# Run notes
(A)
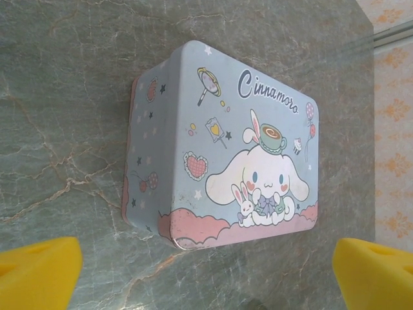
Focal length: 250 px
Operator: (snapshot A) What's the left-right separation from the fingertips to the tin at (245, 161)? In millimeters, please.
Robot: Right 28mm.
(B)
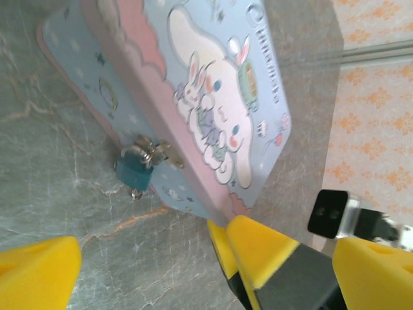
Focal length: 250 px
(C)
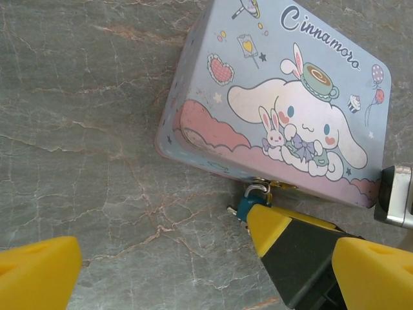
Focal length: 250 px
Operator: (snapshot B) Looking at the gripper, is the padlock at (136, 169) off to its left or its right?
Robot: Left.
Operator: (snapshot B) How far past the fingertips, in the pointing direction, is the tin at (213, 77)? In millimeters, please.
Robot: 85mm.
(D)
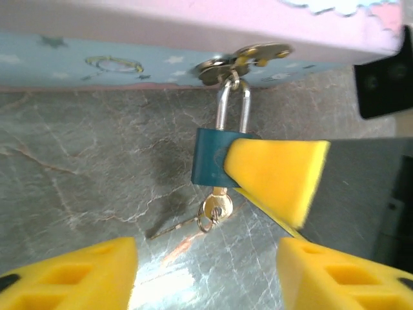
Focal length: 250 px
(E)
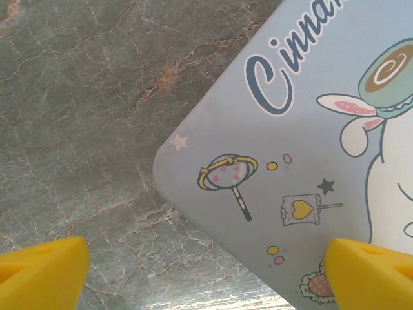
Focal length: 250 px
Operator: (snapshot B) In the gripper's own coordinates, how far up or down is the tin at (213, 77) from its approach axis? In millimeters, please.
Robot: Up 48mm.
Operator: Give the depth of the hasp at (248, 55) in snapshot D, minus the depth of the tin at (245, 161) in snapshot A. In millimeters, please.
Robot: -98mm.
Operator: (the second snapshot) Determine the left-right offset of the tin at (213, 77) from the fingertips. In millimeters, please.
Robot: Right 3mm.
